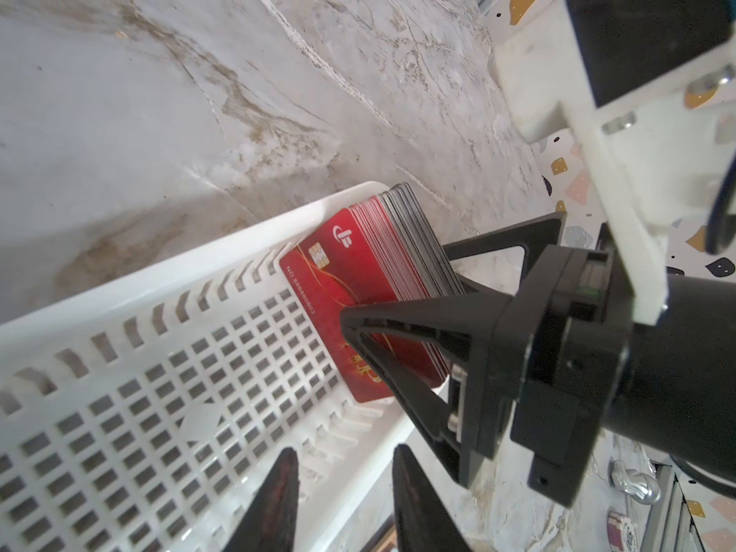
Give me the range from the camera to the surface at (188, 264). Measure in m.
0.100 m from the camera.

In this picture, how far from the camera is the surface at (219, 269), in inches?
It's 4.3 in away.

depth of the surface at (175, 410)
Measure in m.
It's 0.115 m away.

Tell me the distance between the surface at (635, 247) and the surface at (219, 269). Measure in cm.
12.8 cm

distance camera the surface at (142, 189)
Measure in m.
0.131 m, roughly.

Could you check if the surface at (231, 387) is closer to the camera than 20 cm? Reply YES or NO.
YES

